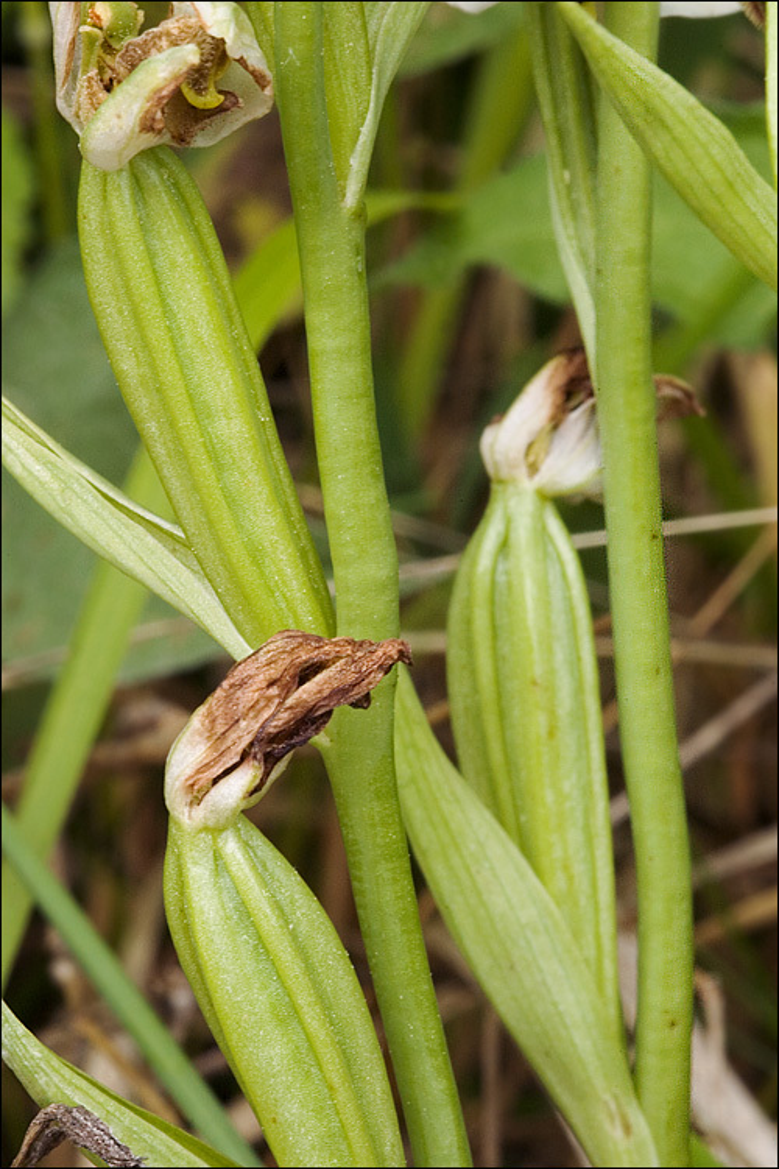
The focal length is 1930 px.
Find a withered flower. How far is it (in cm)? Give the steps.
Position in the image: (268, 717)
Opposite edges: (169, 805), (396, 639)
Span in the image = √((396 − 169)² + (805 − 639)²) = 281 px
Actual span ≈ 1.2 cm
Distance = focal length × actual span ÷ span in the image = 1930 × 1.2 ÷ 281 = 8.2 cm
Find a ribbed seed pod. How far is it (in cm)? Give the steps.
Position in the image: (536, 664)
Opposite edges: (527, 388), (616, 1024)
Span in the image = √((616 − 527)² + (1024 − 388)²) = 642 px
Actual span ≈ 3.3 cm
Distance = focal length × actual span ÷ span in the image = 1930 × 3.3 ÷ 642 = 9.9 cm
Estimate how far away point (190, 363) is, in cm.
8.6
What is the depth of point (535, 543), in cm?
10.1
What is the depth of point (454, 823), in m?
0.094
